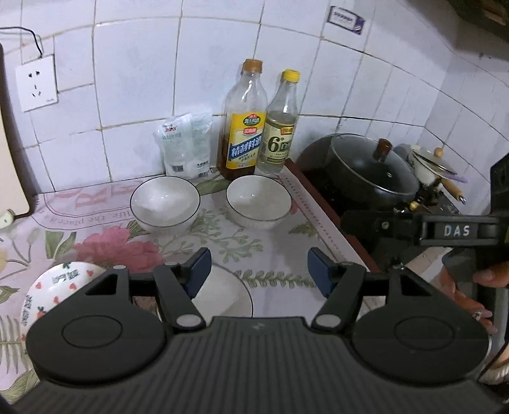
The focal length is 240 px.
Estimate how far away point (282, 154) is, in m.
0.538
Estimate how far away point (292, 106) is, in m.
0.477
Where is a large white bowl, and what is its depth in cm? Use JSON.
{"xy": [165, 204], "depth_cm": 41.5}
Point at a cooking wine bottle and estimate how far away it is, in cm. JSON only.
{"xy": [246, 99], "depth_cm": 42.1}
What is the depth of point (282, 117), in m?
0.482
